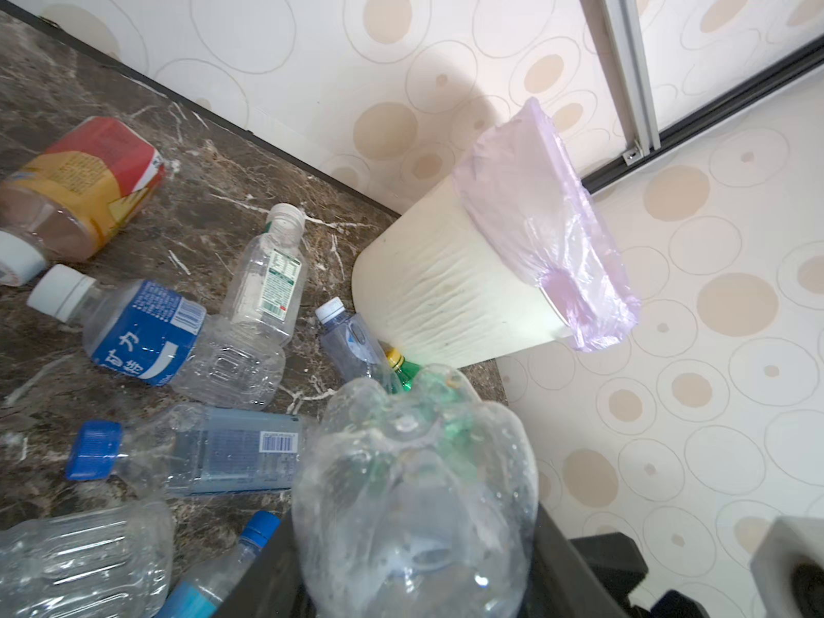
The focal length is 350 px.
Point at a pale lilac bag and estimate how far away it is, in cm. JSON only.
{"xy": [517, 183], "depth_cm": 32.2}
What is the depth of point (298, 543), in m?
0.072
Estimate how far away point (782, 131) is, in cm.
59.7
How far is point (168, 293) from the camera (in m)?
0.251
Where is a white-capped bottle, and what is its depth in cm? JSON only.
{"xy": [270, 275], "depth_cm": 32.5}
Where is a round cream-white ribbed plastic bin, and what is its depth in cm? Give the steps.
Pixel: (441, 301)
Edge pixels: (389, 227), (494, 357)
Apparent span = √((494 - 389)² + (357 - 227)²) = 167 px
Real span ≈ 21.0 cm
Depth = focal length × real span / apparent span = 350 × 21.0 / 167 = 44.0 cm
